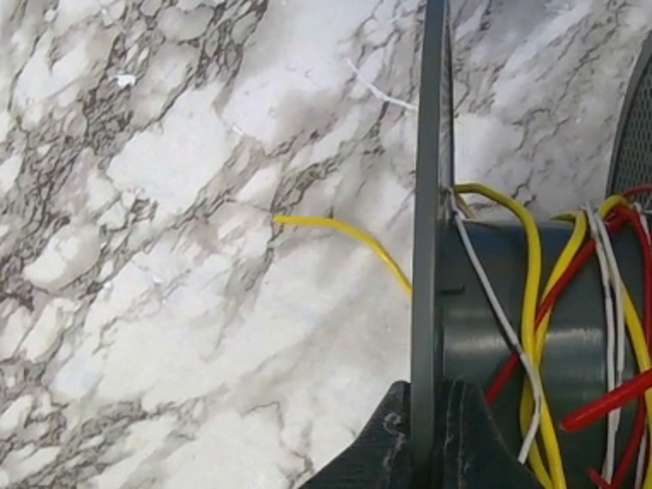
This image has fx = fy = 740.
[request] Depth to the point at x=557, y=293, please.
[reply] 16.4 cm
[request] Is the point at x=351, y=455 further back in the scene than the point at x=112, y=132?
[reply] no
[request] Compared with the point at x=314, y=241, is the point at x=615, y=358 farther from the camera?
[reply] no
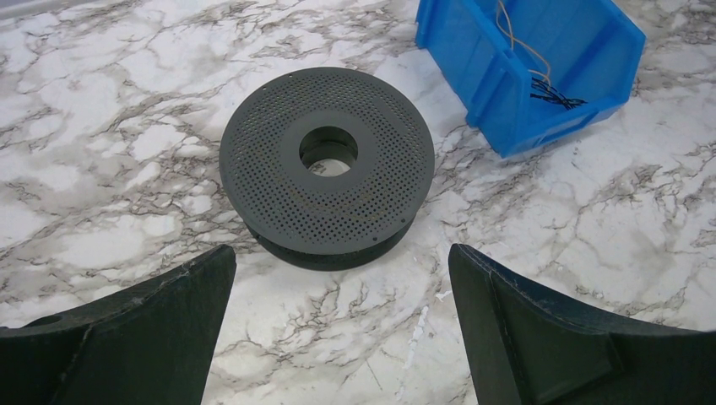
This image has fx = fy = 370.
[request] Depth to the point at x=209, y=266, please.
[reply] 12.0 cm
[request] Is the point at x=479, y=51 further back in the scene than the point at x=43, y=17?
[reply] no
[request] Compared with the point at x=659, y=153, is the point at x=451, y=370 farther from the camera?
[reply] no
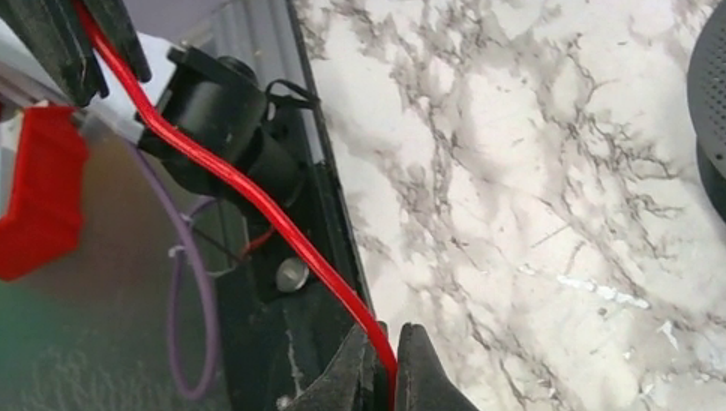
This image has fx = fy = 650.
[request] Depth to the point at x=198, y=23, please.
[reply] 76.8 cm
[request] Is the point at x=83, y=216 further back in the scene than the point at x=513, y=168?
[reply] yes
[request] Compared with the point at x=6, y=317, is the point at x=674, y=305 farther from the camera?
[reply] no
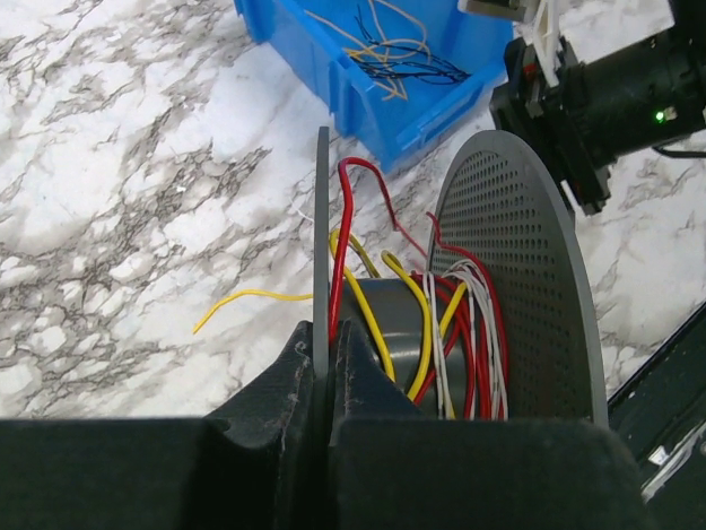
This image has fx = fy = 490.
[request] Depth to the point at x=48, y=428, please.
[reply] 3.3 cm
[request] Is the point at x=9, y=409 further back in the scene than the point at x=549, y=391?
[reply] yes
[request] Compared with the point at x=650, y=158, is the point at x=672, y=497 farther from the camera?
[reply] no
